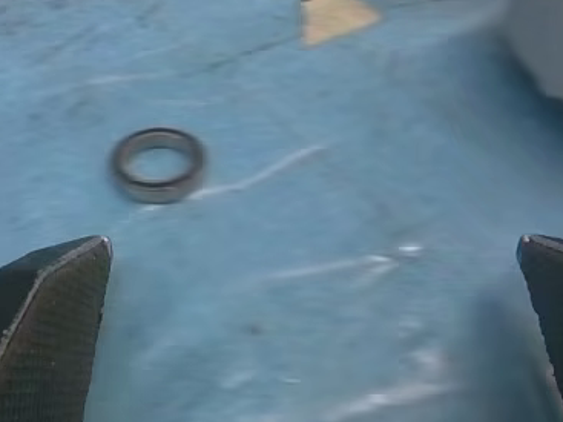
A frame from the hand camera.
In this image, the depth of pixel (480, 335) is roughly 10.7cm.
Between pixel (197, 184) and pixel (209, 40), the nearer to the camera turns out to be pixel (197, 184).
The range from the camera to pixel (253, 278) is 11.3cm.
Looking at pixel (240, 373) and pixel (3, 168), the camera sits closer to pixel (240, 373).
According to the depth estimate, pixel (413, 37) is 17.6cm from the camera.
